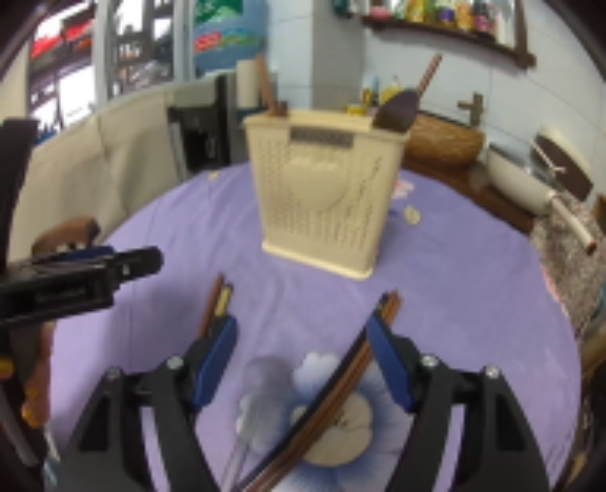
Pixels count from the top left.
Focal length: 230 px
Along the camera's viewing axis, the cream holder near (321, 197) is 200 millimeters out.
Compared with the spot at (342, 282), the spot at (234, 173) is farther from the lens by 201 millimeters.
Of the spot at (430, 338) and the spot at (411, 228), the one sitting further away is the spot at (411, 228).
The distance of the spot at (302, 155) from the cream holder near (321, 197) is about 41 millimeters.
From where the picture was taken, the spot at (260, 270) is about 254 millimeters away.
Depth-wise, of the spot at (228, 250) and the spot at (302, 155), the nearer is the spot at (302, 155).
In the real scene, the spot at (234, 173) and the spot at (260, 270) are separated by 280 millimeters, point to point.
